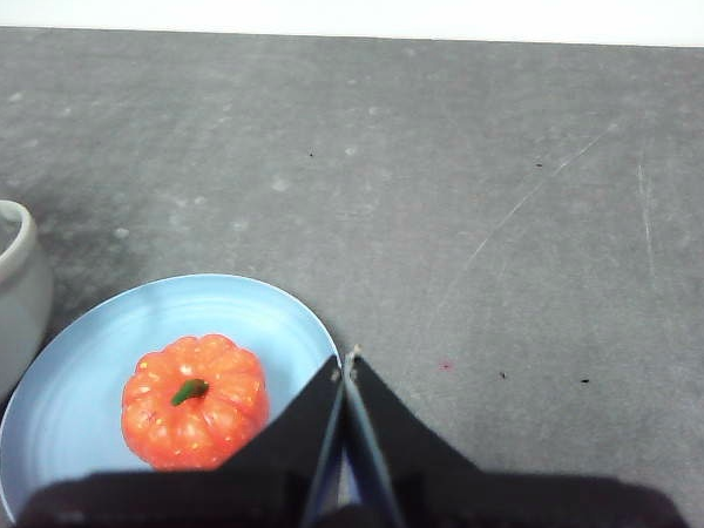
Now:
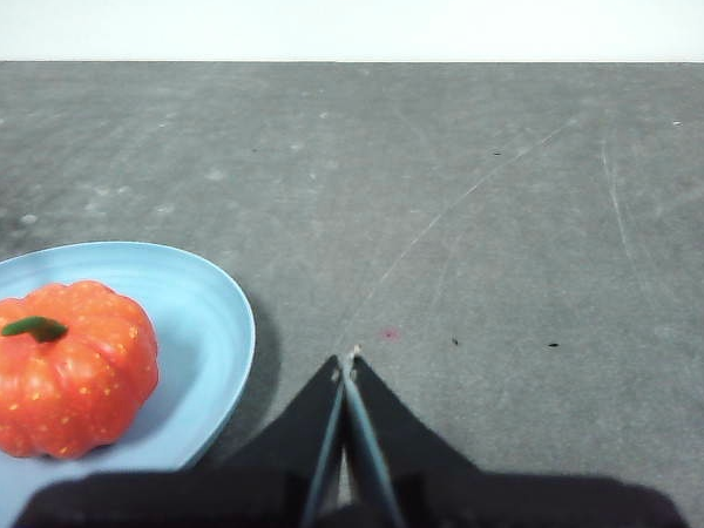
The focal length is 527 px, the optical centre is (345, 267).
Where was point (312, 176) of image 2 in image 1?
[368, 188]
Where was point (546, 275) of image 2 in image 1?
[581, 308]
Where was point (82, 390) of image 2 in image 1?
[227, 438]
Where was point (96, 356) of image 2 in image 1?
[235, 410]
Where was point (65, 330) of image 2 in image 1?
[206, 386]
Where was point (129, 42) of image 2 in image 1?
[174, 12]
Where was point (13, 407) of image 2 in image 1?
[177, 452]
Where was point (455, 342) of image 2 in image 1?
[502, 375]
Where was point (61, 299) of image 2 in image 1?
[198, 357]
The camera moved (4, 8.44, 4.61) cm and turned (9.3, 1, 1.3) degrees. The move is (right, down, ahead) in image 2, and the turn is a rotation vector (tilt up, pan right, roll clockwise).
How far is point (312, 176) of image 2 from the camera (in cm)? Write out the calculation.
Match in image 1: (368, 188)
Lens distortion: small
Without the rotation = (368, 188) rotated by (-9.3, -1, -1.3) degrees = (358, 274)
Disparity in y = 274 - 176 = 98 px
Pixels from centre = 274 - 267 = 7 px
Depth = (focal length * move down - pixels from centre * move ahead) / disparity = (527 * 8.44 - 7 * 4.61) / 98 = (4447.88 - 32.27) / 98 = 4415.61 / 98 = 45.1 cm
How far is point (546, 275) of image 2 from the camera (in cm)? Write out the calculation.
Match in image 1: (581, 308)
Lens distortion: small
Without the rotation = (581, 308) rotated by (-9.3, -1, -1.3) degrees = (578, 390)
Disparity in y = 390 - 275 = 115 px
Pixels from centre = 390 - 267 = 123 px
Depth = (focal length * move down - pixels from centre * move ahead) / disparity = (527 * 8.44 - 123 * 4.61) / 115 = (4447.88 - 567.03) / 115 = 3880.85 / 115 = 33.7 cm
